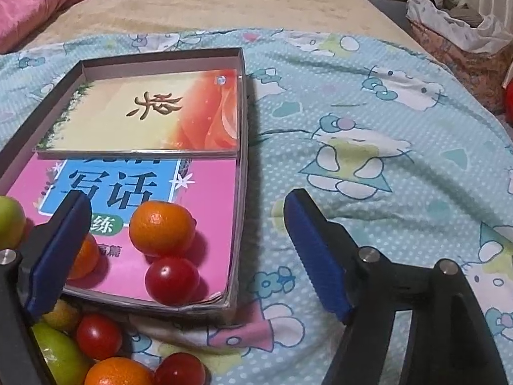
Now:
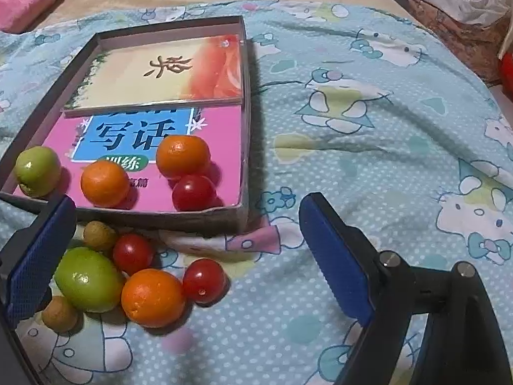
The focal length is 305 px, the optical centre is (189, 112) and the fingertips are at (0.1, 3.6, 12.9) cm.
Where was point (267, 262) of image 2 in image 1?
[256, 360]
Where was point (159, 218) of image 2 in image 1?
[128, 306]
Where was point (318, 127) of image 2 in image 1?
[326, 191]
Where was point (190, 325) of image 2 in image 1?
out of view
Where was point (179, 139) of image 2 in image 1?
[158, 208]
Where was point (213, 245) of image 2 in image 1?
[192, 339]
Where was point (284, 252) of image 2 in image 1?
[278, 351]
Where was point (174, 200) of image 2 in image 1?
[147, 285]
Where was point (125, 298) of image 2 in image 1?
out of view
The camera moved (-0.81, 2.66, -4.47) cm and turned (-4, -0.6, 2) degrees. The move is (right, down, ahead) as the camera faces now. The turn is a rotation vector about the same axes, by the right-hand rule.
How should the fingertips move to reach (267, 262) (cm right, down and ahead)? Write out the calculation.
Same point in image 1: (256, 360)
Lens distortion: too large to triangulate
Depth by eye ≈ 17.3 cm
Right of the camera ≈ 4.9 cm
Down from the camera ≈ 9.6 cm
From the fingertips = (right, down, depth) - fingertips = (4.9, 9.6, 17.3) - (0.1, 3.6, 12.9) = (4.8, 6.0, 4.4) cm
Would closing now pinch that exact spot? no
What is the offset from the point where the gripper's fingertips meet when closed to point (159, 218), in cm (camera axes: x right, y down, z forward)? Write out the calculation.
Same point in image 1: (128, 306)
Lens distortion: too large to triangulate
Depth by eye ≈ 18.7 cm
Right of the camera ≈ -2.0 cm
Down from the camera ≈ 6.8 cm
From the fingertips = (right, down, depth) - fingertips = (-2.0, 6.8, 18.7) - (0.1, 3.6, 12.9) = (-2.1, 3.2, 5.8) cm
Would closing now pinch that exact spot? no
